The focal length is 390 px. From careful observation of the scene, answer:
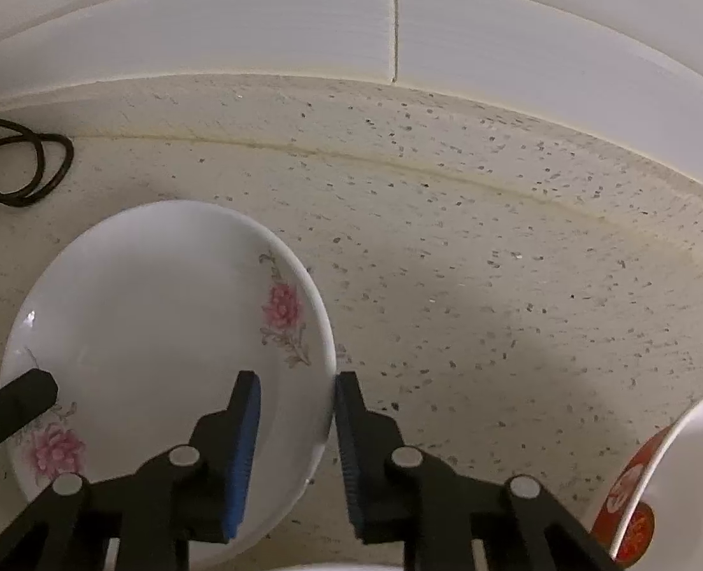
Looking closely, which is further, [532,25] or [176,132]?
[176,132]

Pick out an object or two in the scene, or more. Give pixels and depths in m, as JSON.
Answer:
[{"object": "white tiled wall", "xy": [419, 46], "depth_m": 0.133}]

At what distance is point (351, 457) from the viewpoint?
0.083 m

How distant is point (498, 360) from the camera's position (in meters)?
0.138

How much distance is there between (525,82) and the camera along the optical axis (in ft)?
0.436

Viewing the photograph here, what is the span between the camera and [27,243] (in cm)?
16.9

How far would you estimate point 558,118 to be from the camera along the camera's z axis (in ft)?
0.462

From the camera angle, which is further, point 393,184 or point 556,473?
point 393,184

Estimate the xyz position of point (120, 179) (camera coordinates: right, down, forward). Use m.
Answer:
(-0.124, -0.059, 0.183)

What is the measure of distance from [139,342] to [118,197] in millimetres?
87

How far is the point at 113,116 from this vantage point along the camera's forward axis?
0.192m

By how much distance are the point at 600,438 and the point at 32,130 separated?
38.8cm

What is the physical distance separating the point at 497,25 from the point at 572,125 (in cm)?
5.5

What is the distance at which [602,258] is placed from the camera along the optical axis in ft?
0.512

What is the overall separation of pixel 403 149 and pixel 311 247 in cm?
6.6

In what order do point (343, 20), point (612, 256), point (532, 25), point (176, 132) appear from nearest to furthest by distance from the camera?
1. point (532, 25)
2. point (343, 20)
3. point (612, 256)
4. point (176, 132)

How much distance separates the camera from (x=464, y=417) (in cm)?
13.0

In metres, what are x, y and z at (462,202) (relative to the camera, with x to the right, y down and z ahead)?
(0.050, -0.037, 0.169)
